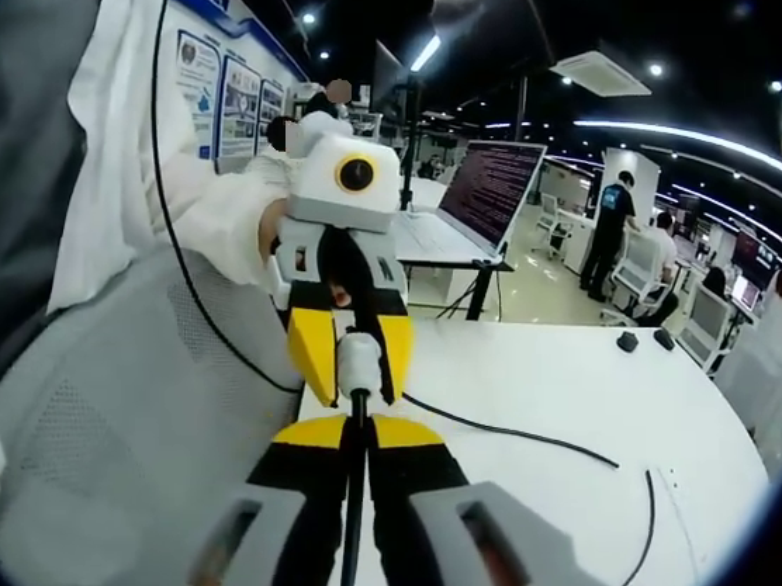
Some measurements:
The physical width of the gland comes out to 1.8 cm.
